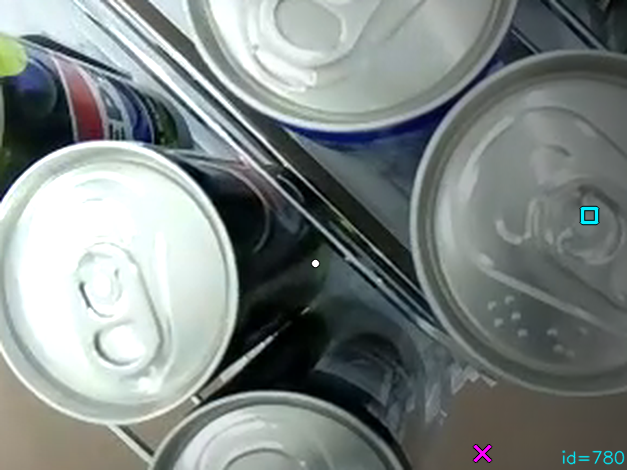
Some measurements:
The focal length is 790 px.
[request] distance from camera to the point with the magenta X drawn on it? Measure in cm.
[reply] 25.4 cm.
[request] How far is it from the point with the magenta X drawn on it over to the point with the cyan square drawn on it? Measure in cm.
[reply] 16.5 cm.
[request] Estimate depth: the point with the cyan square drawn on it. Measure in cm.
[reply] 11.0 cm.
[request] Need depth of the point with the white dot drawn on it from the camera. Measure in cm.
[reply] 24.0 cm.
